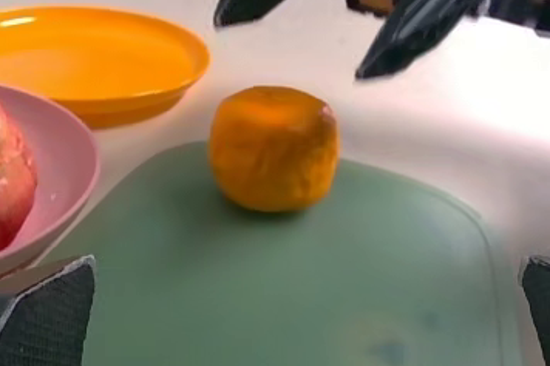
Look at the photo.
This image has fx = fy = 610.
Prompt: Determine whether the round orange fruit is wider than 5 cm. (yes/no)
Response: Yes

